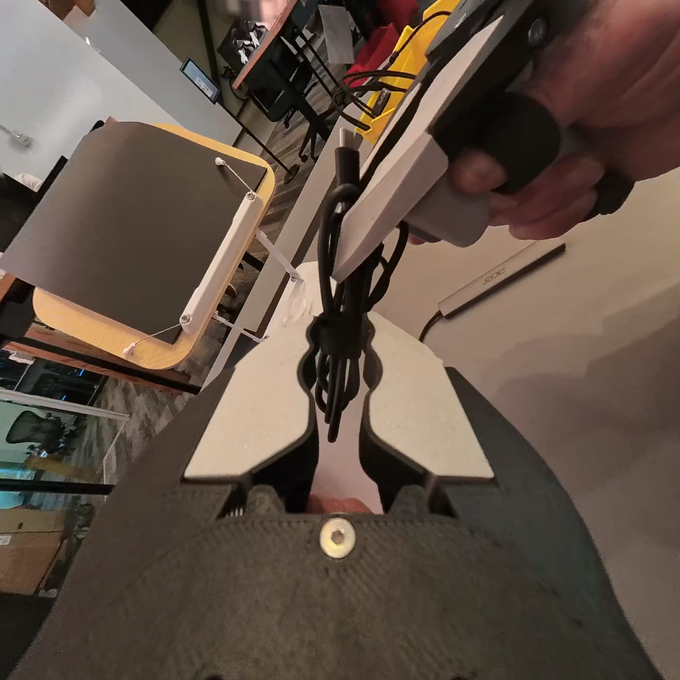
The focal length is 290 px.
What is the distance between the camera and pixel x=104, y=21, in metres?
4.024

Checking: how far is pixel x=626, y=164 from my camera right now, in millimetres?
135

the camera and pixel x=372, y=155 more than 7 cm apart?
Yes.

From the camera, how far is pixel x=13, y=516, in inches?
104.5

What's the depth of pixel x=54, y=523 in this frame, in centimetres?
274.7

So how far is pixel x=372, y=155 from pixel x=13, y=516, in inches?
170.0

